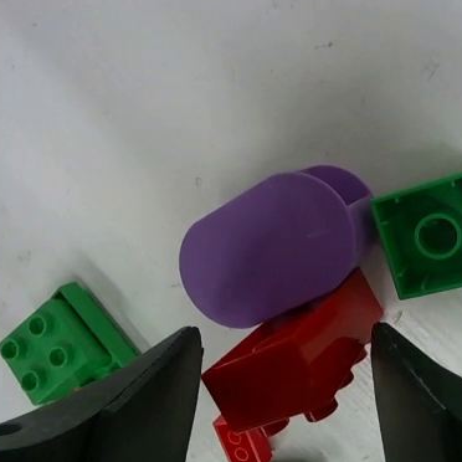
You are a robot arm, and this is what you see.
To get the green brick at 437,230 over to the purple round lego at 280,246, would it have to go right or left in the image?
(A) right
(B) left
(B) left

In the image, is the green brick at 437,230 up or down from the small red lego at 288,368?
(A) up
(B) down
(A) up

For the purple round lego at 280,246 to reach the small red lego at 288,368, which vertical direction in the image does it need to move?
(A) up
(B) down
(B) down

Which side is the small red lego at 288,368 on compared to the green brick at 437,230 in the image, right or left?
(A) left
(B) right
(A) left

